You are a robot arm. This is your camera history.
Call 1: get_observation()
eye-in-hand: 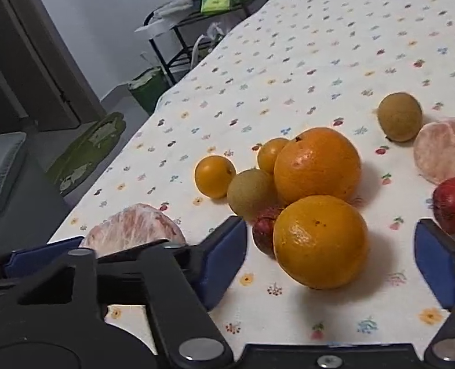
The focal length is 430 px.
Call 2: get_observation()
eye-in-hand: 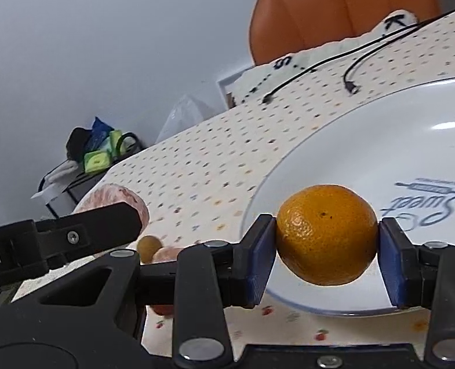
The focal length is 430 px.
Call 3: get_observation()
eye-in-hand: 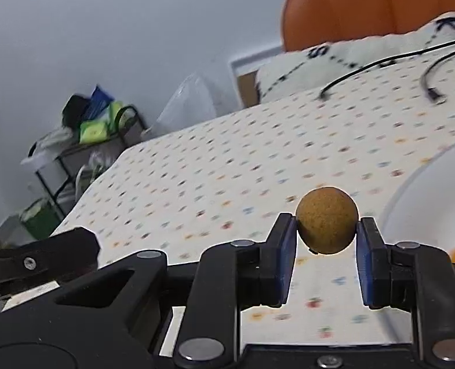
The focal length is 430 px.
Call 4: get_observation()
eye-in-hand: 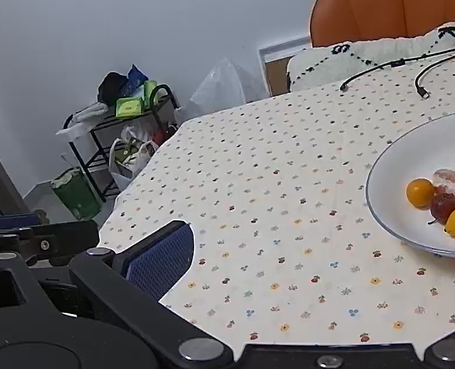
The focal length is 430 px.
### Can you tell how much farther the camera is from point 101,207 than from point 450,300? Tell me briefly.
2.088 meters.

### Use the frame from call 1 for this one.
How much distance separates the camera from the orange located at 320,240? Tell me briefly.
I'd say 0.162 meters.

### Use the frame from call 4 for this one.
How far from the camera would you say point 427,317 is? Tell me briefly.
0.273 meters or so.

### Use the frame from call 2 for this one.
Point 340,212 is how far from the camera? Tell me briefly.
Estimated at 0.128 meters.

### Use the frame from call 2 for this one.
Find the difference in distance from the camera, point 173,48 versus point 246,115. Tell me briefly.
It's 1.268 meters farther away.

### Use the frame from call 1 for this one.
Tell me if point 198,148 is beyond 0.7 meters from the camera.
no

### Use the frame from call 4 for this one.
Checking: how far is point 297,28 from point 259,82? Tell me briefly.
~0.298 meters

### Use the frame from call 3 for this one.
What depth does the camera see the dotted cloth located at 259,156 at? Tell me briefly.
The depth is 0.434 meters.

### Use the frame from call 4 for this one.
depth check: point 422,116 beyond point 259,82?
no

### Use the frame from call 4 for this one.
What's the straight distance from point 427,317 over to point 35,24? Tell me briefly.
I'd say 2.476 meters.

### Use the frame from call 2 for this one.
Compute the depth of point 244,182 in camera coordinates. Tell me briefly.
Point 244,182 sits about 0.412 meters away.

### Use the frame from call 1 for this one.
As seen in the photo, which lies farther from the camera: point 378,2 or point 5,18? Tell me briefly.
Point 5,18.

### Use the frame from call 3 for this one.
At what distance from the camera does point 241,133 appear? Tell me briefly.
It's about 0.508 meters away.

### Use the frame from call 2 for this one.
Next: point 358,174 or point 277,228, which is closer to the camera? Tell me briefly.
Looks like point 277,228.

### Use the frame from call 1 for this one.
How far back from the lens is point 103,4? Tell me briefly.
Maybe 2.352 meters.

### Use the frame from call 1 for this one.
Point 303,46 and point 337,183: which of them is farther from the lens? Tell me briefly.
It's point 303,46.

